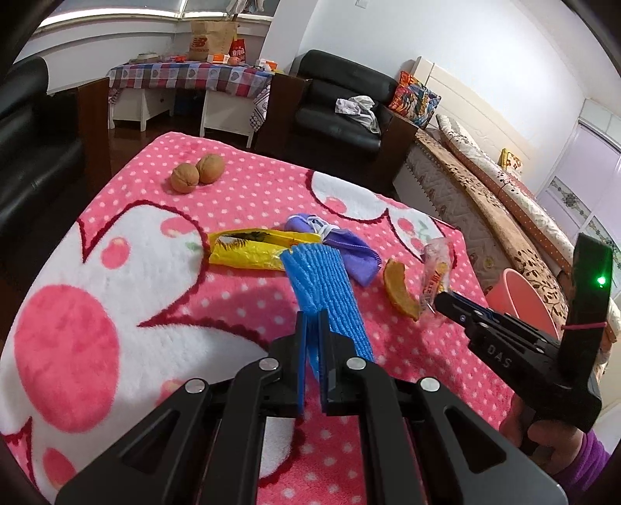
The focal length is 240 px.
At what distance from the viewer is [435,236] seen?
0.337 metres

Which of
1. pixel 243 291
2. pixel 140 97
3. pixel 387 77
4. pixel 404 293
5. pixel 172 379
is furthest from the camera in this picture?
pixel 387 77

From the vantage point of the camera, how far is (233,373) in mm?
135

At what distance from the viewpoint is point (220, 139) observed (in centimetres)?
138.5

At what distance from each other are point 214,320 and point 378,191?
60.20 inches

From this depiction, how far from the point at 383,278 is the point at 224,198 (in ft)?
0.614

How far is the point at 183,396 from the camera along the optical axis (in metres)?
0.059

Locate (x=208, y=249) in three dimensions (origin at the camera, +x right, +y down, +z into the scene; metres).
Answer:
(-0.089, -0.006, 0.193)

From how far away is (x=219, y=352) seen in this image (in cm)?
14.1

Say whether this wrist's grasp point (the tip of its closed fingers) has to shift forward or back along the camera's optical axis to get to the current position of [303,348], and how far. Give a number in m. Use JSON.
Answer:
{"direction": "back", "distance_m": 0.040}

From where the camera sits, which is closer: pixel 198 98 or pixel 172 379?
pixel 172 379

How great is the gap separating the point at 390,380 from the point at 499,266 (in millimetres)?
768

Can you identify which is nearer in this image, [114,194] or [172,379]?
[172,379]

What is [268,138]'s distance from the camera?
1.306 meters

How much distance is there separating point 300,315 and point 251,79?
1451mm

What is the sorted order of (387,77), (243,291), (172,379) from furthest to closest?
(387,77)
(243,291)
(172,379)

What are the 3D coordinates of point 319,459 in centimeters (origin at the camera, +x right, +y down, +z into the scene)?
(0.5, 12.6, 10.9)

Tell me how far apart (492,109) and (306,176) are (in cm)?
237.1

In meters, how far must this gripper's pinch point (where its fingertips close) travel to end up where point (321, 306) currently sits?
0.009

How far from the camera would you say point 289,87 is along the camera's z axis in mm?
1083

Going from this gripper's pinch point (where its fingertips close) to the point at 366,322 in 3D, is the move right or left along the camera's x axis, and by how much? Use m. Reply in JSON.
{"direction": "right", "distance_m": 0.049}

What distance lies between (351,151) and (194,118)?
133.5 cm

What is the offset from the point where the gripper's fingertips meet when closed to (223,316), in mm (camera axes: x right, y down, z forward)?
(-63, 8, 29)

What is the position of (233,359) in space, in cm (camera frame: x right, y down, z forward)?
(-5.1, 6.8, 14.1)

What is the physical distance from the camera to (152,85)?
996 mm

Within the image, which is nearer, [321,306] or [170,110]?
[321,306]

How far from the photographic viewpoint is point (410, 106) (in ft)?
4.660
